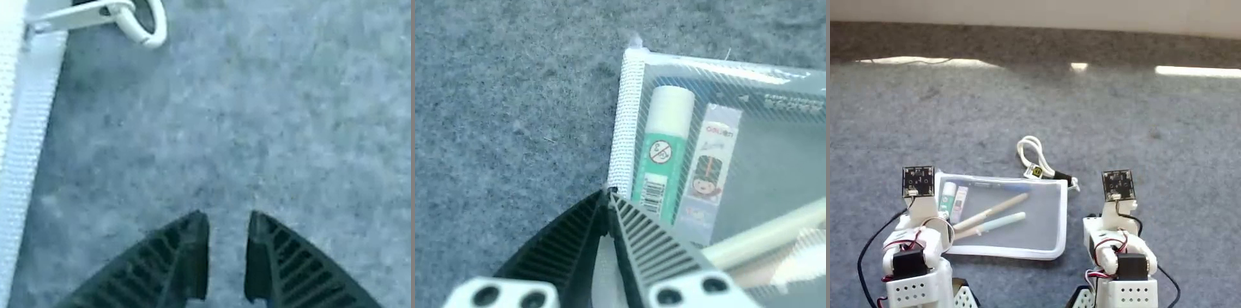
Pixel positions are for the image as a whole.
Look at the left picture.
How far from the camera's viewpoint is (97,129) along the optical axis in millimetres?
137

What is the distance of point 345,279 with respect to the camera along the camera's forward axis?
10.1 centimetres

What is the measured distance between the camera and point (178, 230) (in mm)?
119

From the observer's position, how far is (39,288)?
13.5cm

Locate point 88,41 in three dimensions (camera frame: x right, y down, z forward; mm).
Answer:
(-30, -29, 139)

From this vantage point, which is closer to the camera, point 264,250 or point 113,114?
point 264,250

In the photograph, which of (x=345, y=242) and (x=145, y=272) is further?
(x=345, y=242)

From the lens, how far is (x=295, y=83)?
13.4 cm

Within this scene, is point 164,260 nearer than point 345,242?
Yes

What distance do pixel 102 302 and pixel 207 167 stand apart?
0.156 ft

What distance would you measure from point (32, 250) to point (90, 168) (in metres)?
0.02

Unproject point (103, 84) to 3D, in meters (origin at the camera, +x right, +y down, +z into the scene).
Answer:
(-0.026, -0.018, 0.138)

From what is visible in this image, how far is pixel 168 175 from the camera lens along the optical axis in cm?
13.5

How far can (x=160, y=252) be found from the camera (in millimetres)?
113

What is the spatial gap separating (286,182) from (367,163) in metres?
0.02

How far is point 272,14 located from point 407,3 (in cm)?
3.5

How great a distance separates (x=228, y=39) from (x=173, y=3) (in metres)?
0.02

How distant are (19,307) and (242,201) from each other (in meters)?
0.06

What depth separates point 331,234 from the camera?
131 millimetres

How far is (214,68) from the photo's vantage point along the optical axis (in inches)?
5.35

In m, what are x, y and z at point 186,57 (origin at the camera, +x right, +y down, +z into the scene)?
(-0.005, -0.024, 0.137)
